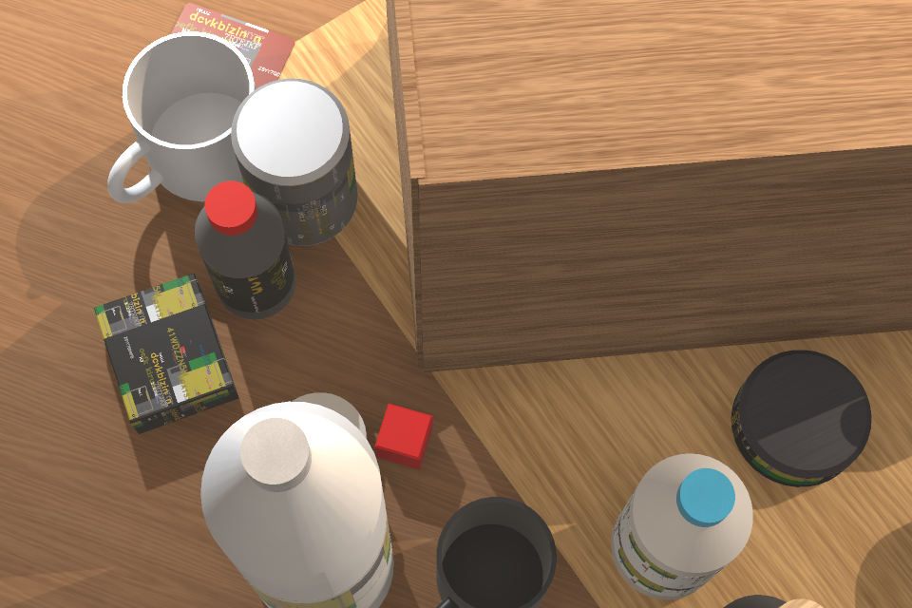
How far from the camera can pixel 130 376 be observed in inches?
37.17

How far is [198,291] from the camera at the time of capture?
96.4 centimetres

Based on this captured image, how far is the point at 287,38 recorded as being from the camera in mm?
1057

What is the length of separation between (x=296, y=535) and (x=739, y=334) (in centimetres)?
39.5

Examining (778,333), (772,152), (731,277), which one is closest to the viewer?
(772,152)

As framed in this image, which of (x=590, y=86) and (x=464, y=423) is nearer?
(x=590, y=86)

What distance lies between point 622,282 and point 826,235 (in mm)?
117

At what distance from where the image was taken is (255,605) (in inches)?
36.46

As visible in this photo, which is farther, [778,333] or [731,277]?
[778,333]

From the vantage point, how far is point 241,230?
2.869ft

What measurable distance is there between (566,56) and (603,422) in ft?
1.08

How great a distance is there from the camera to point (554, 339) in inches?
36.80

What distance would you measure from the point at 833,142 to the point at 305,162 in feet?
1.13

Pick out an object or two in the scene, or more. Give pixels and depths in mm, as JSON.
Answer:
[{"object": "can", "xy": [298, 157], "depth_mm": 906}, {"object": "bottle", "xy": [245, 251], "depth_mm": 891}]

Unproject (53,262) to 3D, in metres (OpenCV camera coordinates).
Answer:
(-0.275, -0.028, 1.000)

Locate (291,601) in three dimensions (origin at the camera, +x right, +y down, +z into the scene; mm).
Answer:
(-88, 158, 778)

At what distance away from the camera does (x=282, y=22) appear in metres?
1.06

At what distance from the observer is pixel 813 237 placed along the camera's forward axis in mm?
804
